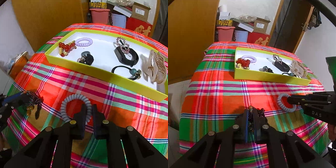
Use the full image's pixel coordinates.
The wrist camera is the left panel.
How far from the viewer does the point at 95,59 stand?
0.176m

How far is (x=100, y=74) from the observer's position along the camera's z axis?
13.0cm

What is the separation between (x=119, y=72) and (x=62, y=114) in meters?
0.135

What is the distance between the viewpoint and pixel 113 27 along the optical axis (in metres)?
0.280

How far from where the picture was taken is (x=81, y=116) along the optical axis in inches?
3.48

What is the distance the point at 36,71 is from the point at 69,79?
10.8 centimetres

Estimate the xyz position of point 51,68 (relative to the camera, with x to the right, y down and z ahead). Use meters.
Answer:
(-0.079, -0.038, 0.181)

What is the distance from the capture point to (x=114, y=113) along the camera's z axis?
0.376 ft

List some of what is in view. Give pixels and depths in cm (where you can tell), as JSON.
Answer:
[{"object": "yellow tray", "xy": [101, 76], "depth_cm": 13.5}, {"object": "black band", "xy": [125, 59]}, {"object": "purple spiral tie", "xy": [84, 41]}, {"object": "pale blue spiral hair tie", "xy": [69, 99]}, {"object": "plaid cloth", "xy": [140, 116], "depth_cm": 10.2}]

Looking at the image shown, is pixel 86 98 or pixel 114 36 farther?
pixel 114 36

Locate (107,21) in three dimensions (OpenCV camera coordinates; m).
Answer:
(0.252, -0.727, 0.673)

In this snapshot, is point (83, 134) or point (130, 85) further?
point (130, 85)

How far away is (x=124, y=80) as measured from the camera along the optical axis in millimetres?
112

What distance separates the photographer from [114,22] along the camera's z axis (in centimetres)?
69.2

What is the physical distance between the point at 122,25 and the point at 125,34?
726 mm

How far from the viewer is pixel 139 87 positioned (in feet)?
0.352

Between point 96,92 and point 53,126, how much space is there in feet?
0.319

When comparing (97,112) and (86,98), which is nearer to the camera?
(97,112)
